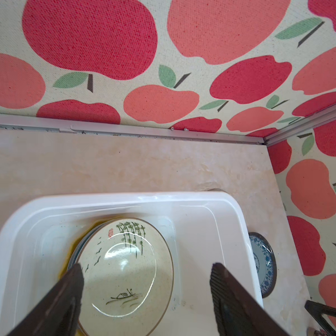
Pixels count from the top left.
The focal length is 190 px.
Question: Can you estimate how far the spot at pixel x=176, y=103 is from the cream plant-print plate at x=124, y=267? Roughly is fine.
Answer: Roughly 346mm.

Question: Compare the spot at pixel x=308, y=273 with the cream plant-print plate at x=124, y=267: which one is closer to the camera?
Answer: It looks like the cream plant-print plate at x=124, y=267 is nearer.

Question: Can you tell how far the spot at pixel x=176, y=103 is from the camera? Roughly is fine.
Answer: Roughly 451mm.

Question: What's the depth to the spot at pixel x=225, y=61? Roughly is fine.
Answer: Estimated at 363mm.

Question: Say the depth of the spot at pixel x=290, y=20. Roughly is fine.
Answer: I'd say 312mm.

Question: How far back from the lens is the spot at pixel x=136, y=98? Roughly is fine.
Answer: The depth is 401mm.

